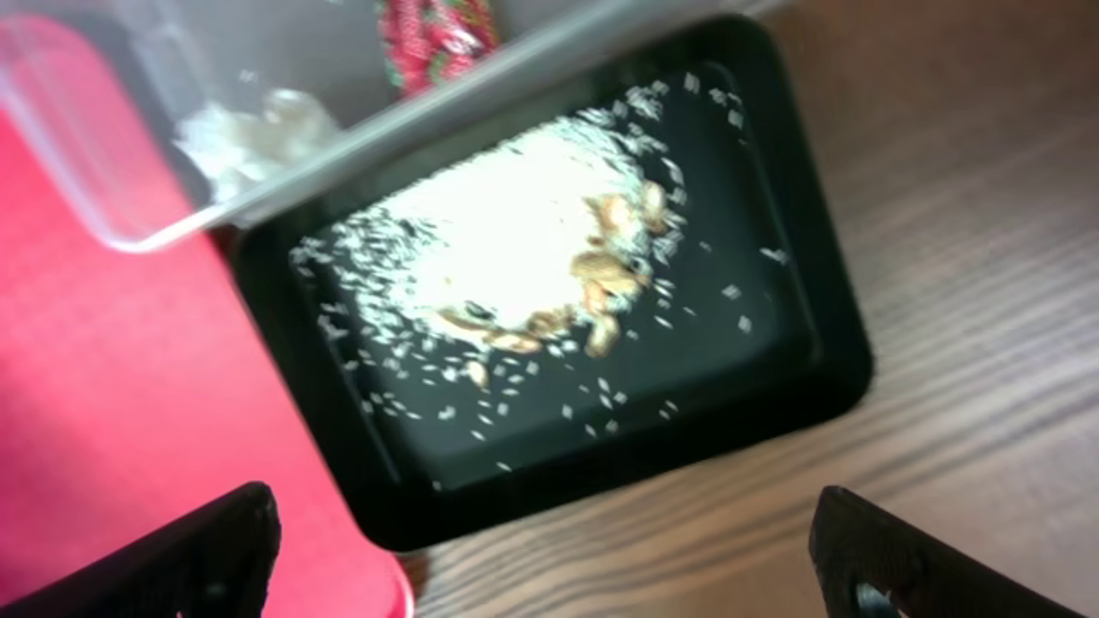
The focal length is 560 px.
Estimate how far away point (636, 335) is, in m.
0.294
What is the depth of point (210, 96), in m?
0.286
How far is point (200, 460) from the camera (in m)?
0.340
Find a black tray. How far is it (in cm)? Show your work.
Pixel: (758, 383)
Opposite edges: (303, 416), (821, 197)
Apparent span = √((821 - 303)² + (416 - 197)²) = 562 px
Physical span ≈ 27.2 cm
Depth = focal length · physical span / apparent span = 560 · 27.2 / 562 = 27.1 cm
